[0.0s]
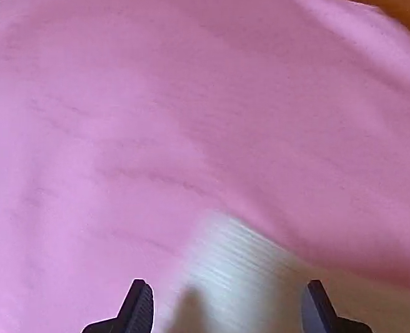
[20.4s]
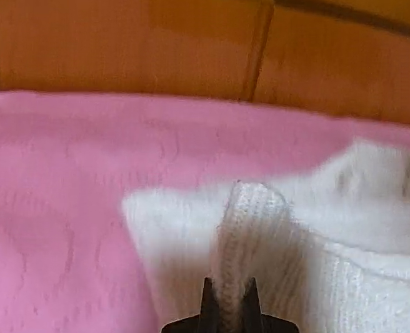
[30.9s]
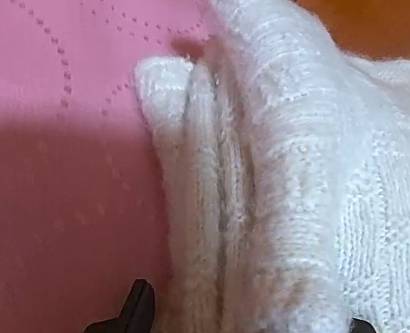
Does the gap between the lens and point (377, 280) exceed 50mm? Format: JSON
{"result": true}
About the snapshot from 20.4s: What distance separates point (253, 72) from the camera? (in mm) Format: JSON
{"result_mm": 529}
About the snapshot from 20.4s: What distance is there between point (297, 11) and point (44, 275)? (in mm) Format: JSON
{"result_mm": 439}
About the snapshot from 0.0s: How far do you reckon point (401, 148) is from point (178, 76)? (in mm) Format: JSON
{"result_mm": 177}
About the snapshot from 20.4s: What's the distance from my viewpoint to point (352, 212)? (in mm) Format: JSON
{"result_mm": 301}
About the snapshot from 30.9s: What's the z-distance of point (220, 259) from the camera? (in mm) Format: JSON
{"result_mm": 114}
